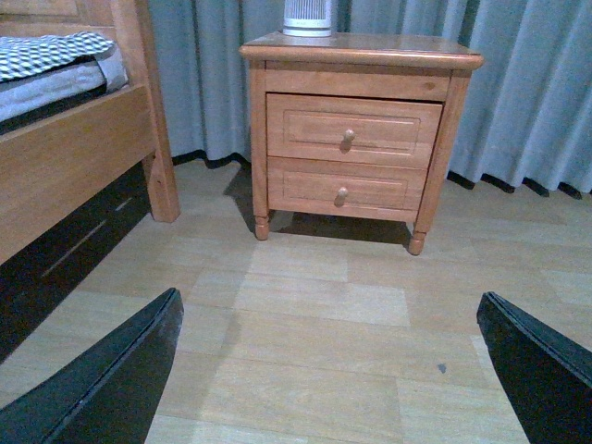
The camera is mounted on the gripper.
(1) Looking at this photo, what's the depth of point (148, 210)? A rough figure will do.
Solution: Approx. 1109mm.
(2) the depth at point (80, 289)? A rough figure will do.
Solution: Approx. 800mm.
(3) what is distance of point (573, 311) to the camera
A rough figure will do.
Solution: Approx. 789mm.
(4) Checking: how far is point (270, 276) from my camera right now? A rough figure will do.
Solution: Approx. 866mm.
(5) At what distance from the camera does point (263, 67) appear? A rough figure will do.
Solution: Approx. 744mm.
